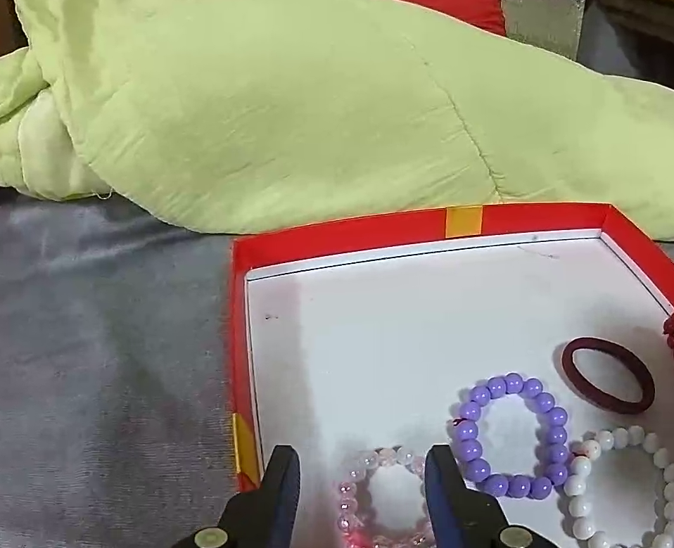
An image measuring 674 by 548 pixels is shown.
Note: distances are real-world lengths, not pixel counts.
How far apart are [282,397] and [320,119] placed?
0.169 meters

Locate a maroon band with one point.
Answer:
(606, 375)

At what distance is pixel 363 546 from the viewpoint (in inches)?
5.29

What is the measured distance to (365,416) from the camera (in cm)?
17.9

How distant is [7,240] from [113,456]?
27.2 cm

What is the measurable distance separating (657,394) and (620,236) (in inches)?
5.20

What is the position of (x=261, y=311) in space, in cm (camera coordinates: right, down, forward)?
(-4.1, 2.0, 23.3)

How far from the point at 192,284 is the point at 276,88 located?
0.132m

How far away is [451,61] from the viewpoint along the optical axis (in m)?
0.258

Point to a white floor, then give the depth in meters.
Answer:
(353, 333), 0.218 meters

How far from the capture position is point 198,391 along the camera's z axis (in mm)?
200

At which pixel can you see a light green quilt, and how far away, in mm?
[331, 104], 255 mm

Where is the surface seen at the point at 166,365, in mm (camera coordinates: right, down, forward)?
(-91, 46, 213)

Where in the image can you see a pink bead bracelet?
(384, 512)

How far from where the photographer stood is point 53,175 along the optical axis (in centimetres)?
26.6

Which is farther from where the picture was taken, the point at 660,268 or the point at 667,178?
the point at 667,178

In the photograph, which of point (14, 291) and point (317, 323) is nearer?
point (317, 323)

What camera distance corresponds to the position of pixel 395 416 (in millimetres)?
178

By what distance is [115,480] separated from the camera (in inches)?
6.34

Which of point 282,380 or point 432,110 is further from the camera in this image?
point 432,110

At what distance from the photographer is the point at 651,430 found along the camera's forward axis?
15.7 cm
